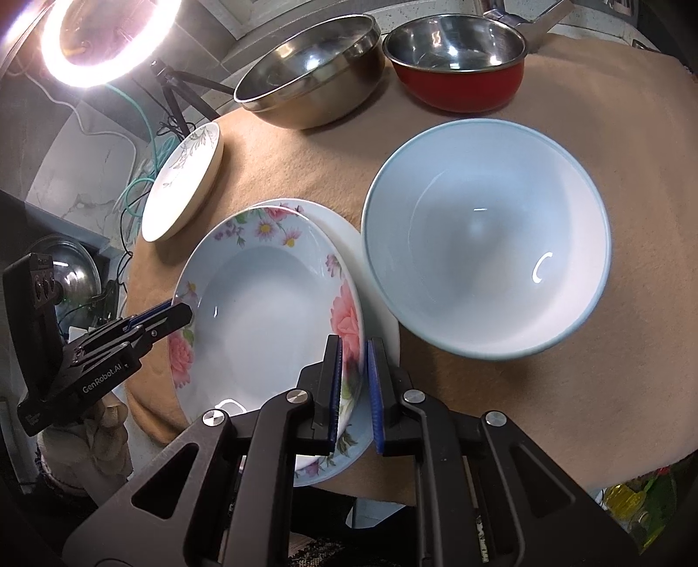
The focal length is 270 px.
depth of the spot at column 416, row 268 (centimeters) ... 12.1
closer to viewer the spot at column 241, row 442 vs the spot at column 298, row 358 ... spot at column 241, row 442
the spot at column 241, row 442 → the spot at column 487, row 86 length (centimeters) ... 21.4
